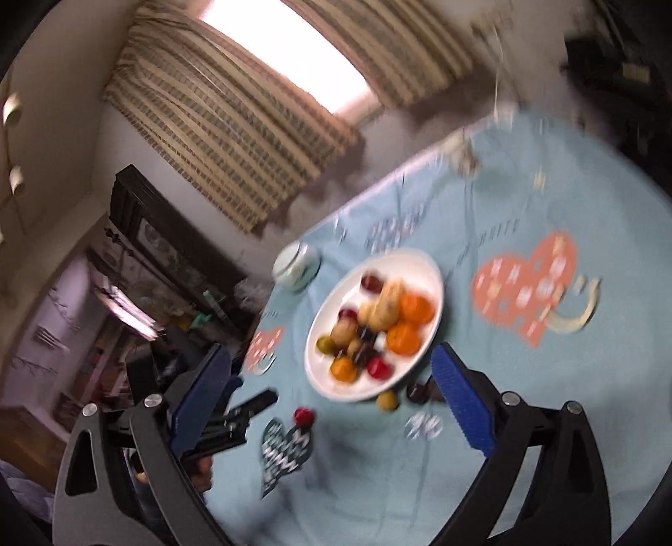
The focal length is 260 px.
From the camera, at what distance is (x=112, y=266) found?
2.200 metres

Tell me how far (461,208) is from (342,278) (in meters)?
0.291

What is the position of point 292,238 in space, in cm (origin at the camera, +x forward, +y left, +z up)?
(155.0, 24.3, 22.0)

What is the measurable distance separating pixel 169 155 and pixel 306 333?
1372mm

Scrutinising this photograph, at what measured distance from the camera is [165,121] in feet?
3.316

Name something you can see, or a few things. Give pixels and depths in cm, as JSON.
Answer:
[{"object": "loose red fruit", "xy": [303, 416], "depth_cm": 35.3}, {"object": "plate", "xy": [420, 269], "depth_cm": 37.4}]

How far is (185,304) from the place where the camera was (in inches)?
79.61

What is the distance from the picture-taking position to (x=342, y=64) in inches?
32.92

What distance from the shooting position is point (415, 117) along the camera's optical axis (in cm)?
94.0

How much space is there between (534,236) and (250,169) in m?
1.319

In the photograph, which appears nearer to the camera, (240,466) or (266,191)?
(240,466)

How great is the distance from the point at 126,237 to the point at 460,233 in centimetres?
231.5

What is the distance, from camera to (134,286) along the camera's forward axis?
72.09 inches

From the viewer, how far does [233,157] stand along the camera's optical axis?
120.3 cm

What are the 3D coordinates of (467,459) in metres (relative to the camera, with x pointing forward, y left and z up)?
(0.177, -0.131, -0.179)

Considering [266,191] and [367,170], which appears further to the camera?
[266,191]

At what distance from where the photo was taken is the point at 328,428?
1.073 feet

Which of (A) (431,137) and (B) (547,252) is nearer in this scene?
(B) (547,252)
